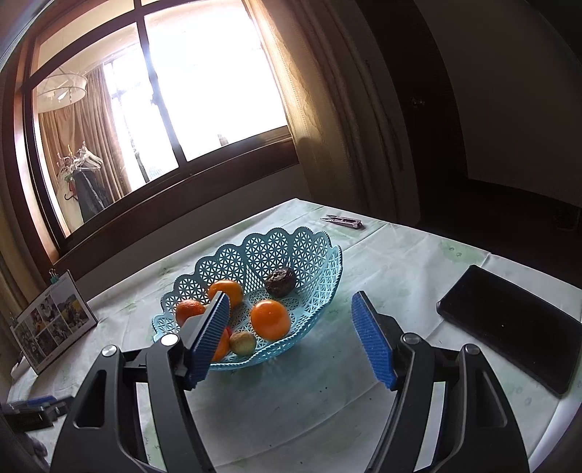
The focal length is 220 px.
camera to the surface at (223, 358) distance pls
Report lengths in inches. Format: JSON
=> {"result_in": 7.1}
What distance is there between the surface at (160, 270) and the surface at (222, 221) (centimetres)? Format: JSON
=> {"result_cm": 38.1}
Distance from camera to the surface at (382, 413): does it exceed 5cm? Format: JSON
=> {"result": true}
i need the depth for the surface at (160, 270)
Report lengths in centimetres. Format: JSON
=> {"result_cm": 46.1}
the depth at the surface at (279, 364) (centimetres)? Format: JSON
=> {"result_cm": 17.8}
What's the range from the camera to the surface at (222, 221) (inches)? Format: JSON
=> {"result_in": 32.0}
